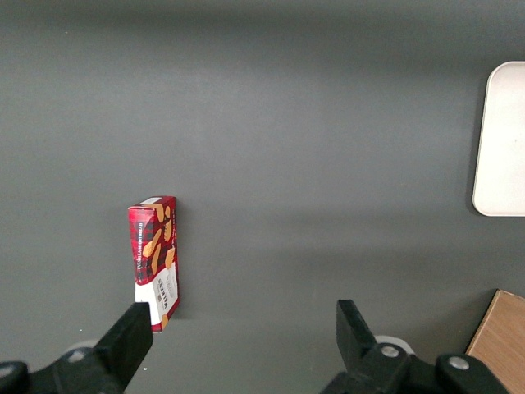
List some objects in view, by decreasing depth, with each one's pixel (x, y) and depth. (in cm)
1. white plastic tray: [499, 180]; 55.3 cm
2. brown wooden block: [499, 341]; 54.4 cm
3. red cookie box: [152, 222]; 46.6 cm

